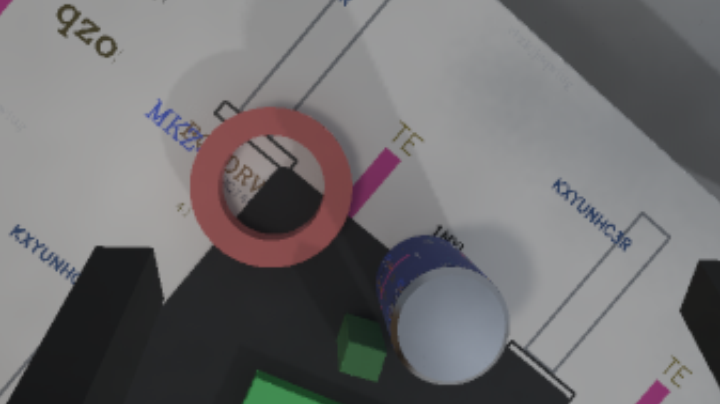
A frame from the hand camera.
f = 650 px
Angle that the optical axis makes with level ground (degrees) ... 81
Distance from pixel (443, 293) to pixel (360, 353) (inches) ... 3
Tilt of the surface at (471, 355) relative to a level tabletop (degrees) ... 0
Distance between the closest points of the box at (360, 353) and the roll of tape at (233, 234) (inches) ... 2
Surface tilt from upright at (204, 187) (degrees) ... 90
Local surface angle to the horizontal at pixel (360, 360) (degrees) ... 0
